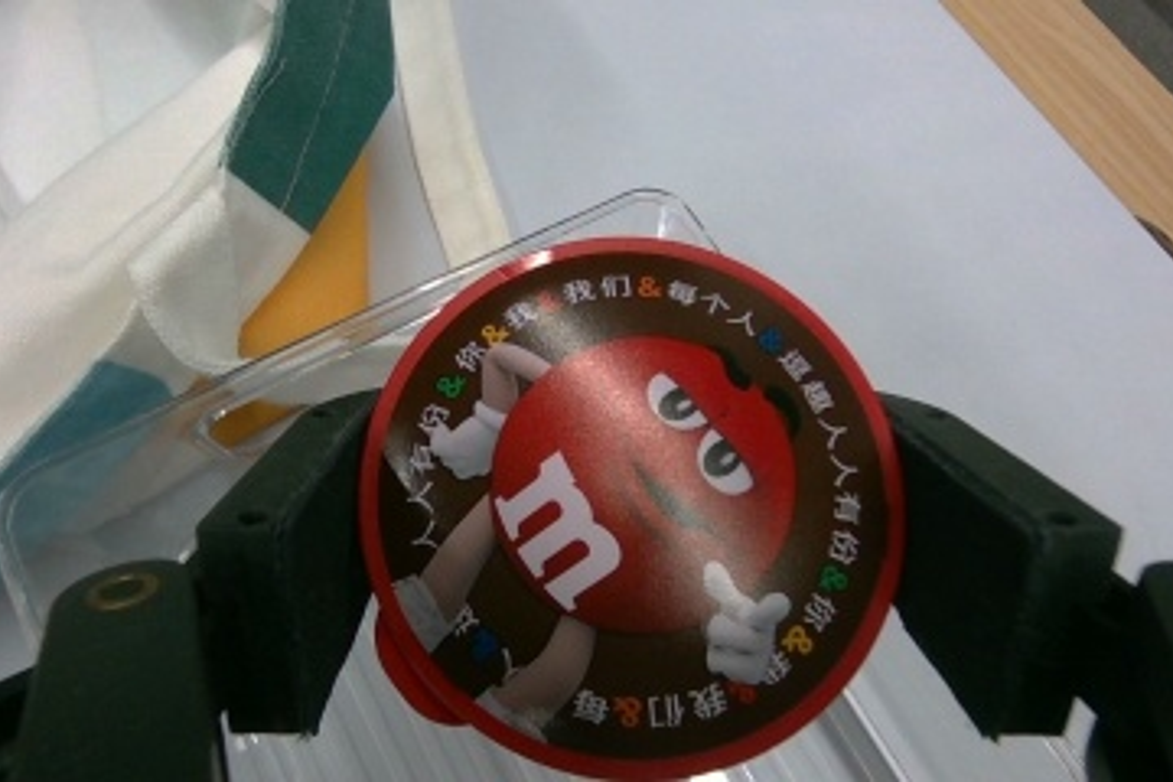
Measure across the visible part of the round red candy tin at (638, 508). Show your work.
Physical span ≈ 6.2 cm
Edge pixels: (363, 508), (900, 508)
Span in the image = 900 - 363 = 537 px
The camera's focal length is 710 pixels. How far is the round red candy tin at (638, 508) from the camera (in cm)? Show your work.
Depth = focal length × physical span / span in the image = 710 × 6.2 / 537 = 8.2 cm
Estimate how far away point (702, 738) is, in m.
0.08
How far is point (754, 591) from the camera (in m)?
0.08
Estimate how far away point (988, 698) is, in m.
0.07
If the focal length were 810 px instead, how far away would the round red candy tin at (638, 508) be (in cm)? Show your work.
Depth = focal length × physical span / span in the image = 810 × 6.2 / 537 = 9.4 cm
